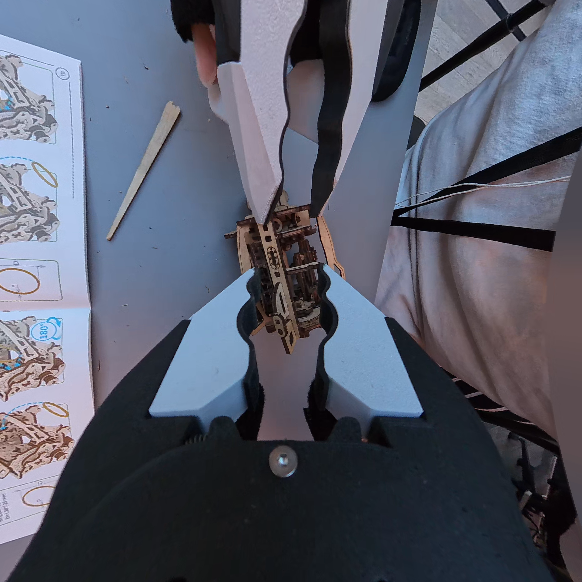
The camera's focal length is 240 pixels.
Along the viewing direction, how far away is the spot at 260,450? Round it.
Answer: 2 in.
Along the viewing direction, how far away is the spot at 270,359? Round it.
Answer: 9 in.
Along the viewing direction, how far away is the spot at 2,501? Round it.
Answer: 6 in.
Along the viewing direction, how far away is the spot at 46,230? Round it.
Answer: 6 in.
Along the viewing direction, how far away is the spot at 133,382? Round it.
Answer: 3 in.
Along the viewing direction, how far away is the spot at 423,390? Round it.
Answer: 3 in.
